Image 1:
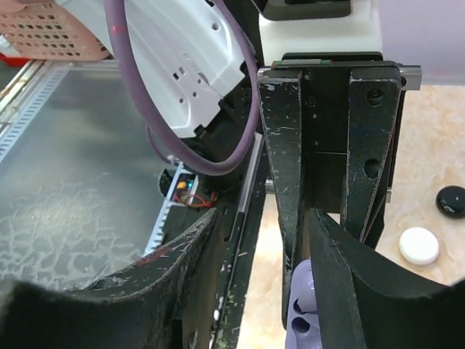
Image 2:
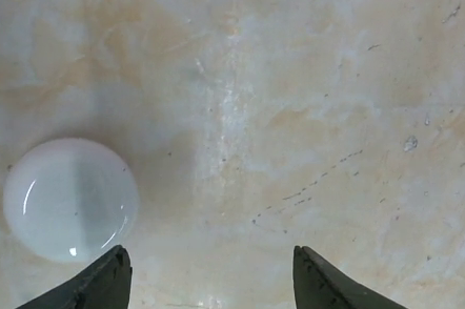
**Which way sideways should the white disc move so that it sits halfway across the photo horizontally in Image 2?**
Right

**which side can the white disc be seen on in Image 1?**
Right

